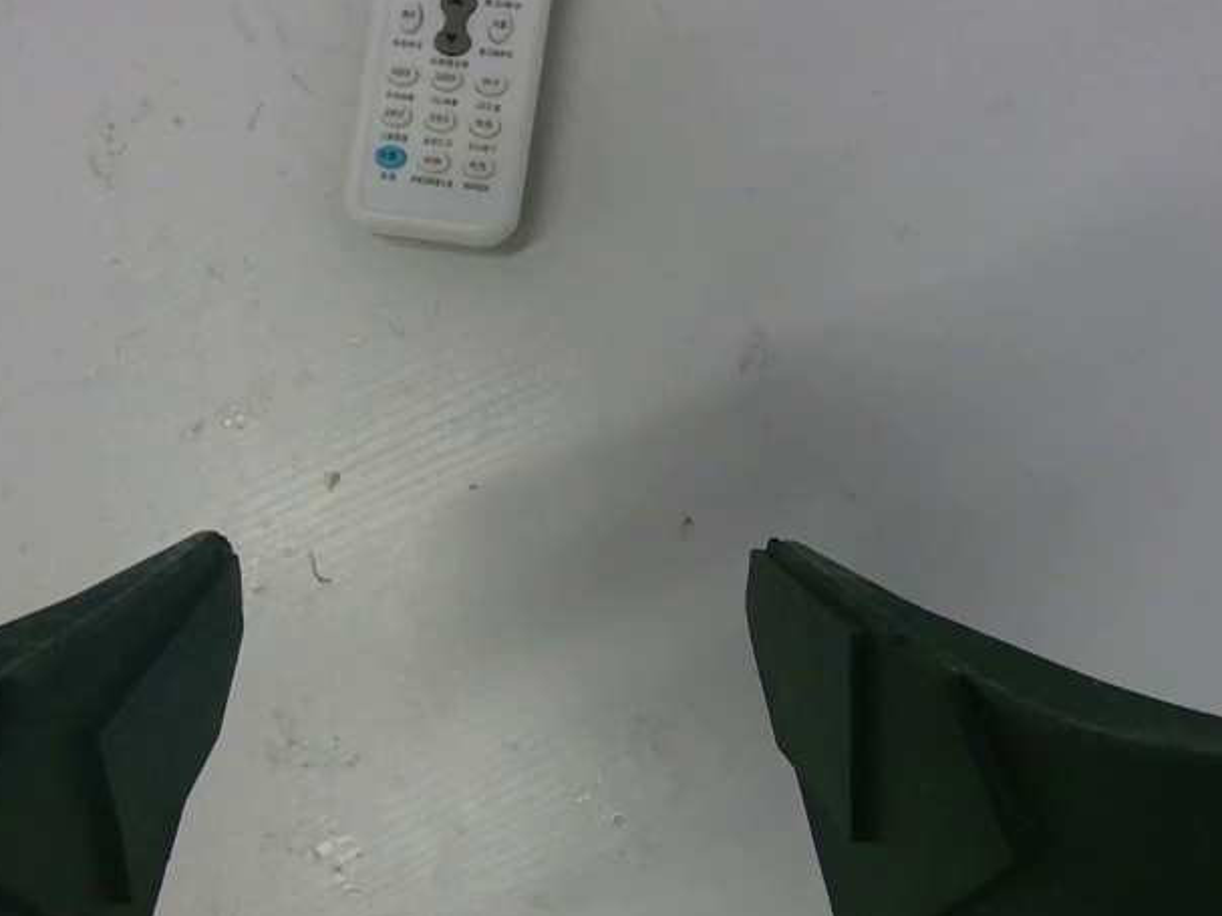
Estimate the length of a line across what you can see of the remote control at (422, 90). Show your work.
Physical size ≈ 4.9 cm
Opposite edges: (362, 82), (533, 107)
Apparent size = sqrt((533 - 362)^2 + (107 - 82)^2) = 173 px
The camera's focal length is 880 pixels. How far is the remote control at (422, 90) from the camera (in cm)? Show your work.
Depth = focal length * physical size / apparent size = 880 * 4.9 / 173 = 24.9 cm
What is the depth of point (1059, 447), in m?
0.248
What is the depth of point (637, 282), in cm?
25.9
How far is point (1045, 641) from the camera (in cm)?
24.9
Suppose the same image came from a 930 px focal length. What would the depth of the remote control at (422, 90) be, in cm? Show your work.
Depth = focal length * physical size / apparent size = 930 * 4.9 / 173 = 26.3 cm
